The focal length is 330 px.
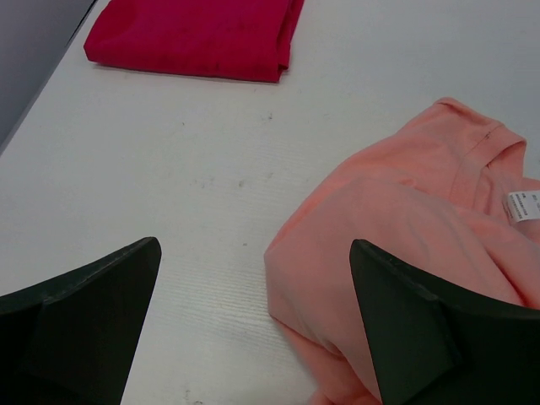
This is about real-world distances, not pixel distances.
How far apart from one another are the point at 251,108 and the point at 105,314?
0.990 ft

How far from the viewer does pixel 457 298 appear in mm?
81

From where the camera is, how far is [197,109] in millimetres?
370

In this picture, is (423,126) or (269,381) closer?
(269,381)

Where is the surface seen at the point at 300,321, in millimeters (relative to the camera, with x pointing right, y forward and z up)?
(22, 216, -75)

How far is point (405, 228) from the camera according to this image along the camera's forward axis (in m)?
0.19

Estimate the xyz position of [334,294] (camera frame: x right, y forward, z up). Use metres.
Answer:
(0.041, 0.198, -0.052)

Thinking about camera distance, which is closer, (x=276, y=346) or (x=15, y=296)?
(x=15, y=296)

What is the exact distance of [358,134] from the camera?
1.111ft

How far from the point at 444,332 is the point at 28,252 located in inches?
14.02

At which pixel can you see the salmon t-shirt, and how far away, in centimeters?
(405, 228), 19.3 centimeters

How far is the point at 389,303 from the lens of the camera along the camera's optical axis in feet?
0.35

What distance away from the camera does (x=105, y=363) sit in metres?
0.10

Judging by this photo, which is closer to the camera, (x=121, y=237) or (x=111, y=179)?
(x=121, y=237)

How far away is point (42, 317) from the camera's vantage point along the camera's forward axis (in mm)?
71

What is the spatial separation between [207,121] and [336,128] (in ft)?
0.46

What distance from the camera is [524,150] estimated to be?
0.29 meters
